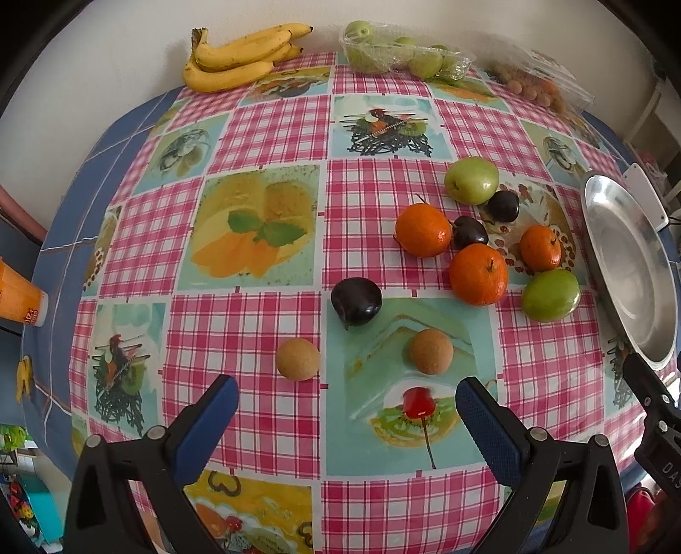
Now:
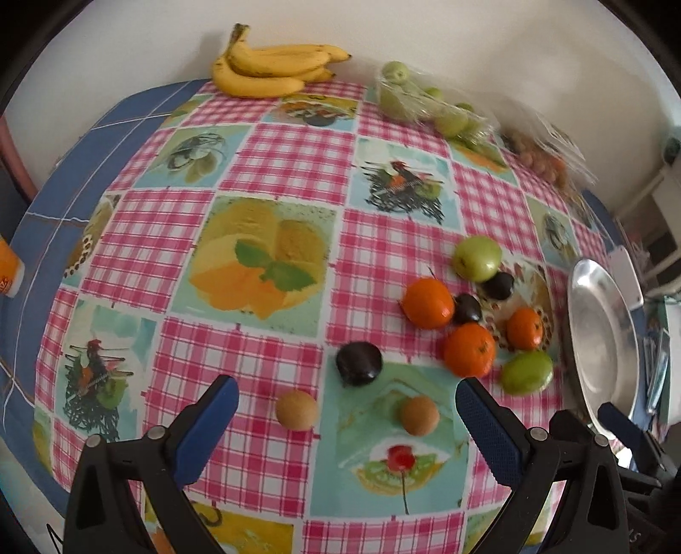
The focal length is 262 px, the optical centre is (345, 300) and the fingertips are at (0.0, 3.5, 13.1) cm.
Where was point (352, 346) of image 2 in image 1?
[344, 282]
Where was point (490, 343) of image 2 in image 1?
[498, 261]
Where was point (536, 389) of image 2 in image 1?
[566, 312]
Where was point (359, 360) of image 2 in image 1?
[353, 296]
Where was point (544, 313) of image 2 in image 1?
[562, 233]
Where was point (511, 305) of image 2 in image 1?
[521, 225]
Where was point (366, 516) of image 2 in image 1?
[388, 473]
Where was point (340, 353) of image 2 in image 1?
[333, 292]
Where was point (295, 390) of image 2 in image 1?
[297, 340]
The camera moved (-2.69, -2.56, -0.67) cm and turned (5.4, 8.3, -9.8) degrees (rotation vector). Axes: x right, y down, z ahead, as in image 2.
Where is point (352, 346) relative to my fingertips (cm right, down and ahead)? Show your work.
In image 1: (344, 282)
Lens distortion: small
Without the rotation = (344, 282) rotated by (-5.4, -8.3, 9.8) degrees = (307, 303)
Parallax in x = 307 − 352 = -45 px
Pixels from centre = 307 − 345 = -38 px
Depth = (focal length × move right − pixels from centre × move ahead) ÷ parallax = (262 × (-2.69) − (-38) × (-0.67)) ÷ (-45) = (-704.78 − 25.46) ÷ (-45) = -730.24 ÷ (-45) = 16.2 cm
Right of the camera = (x − centre x) × depth ÷ focal length = (352 − 345) × 16.2 ÷ 262 = 0.4 cm
Down from the camera = (y − centre y) × depth ÷ focal length = (346 − 300) × 16.2 ÷ 262 = 2.8 cm
From the fingertips = (right, down, depth) − fingertips = (0.4, 2.8, 16.2) − (0.0, 3.5, 13.1) = (0.4, -0.7, 3.1) cm
Between the fingers? no
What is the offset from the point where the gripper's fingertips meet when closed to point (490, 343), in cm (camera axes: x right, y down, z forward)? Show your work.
In image 1: (498, 261)
Lens distortion: noticeable, but triangulation still works here
Without the rotation = (498, 261) rotated by (-5.4, -8.3, 9.8) degrees = (452, 309)
Parallax in x = 452 − 490 = -38 px
Pixels from centre = 452 − 345 = 107 px
Depth = (focal length × move right − pixels from centre × move ahead) ÷ parallax = (262 × (-2.69) − 107 × (-0.67)) ÷ (-38) = (-704.78 − (-71.69)) ÷ (-38) = -633.09 ÷ (-38) = 16.7 cm
Right of the camera ≈ 10.5 cm
Down from the camera ≈ 3.1 cm
From the fingertips = (right, down, depth) − fingertips = (10.5, 3.1, 16.7) − (0.0, 3.5, 13.1) = (10.5, -0.4, 3.6) cm
Between the fingers? no
